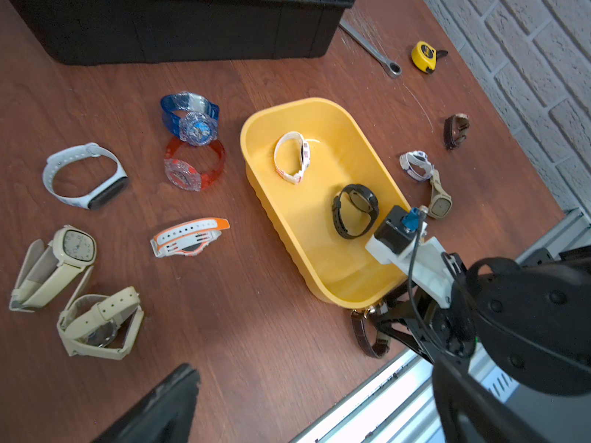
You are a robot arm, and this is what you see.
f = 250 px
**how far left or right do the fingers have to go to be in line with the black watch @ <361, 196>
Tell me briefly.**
Approximately 5.9 centimeters to the right.

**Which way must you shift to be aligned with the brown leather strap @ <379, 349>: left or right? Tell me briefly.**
Easy: right.

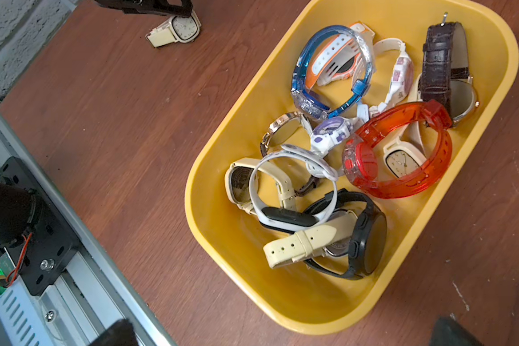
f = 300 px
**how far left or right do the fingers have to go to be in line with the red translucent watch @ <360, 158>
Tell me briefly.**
Approximately 5.3 centimeters to the right.

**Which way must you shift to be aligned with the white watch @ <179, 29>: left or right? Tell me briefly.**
Easy: left.

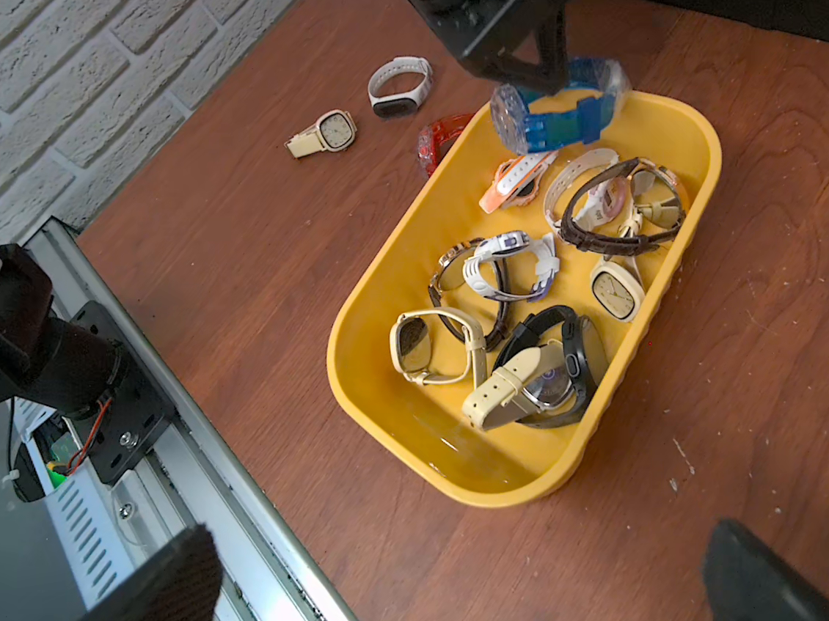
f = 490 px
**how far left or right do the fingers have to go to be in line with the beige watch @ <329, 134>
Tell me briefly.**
Approximately 14.0 centimeters to the left.

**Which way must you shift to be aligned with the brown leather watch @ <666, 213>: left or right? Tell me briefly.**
Easy: right.

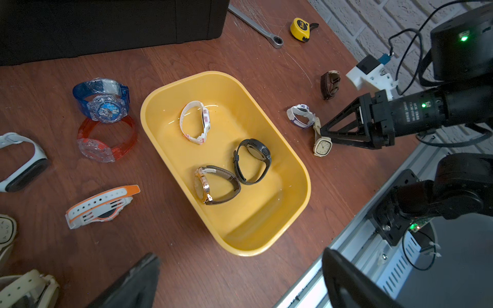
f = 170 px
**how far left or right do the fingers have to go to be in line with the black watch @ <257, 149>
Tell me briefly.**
Approximately 2.3 centimeters to the right.

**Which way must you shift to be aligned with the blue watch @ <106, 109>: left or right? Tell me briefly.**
Easy: left.

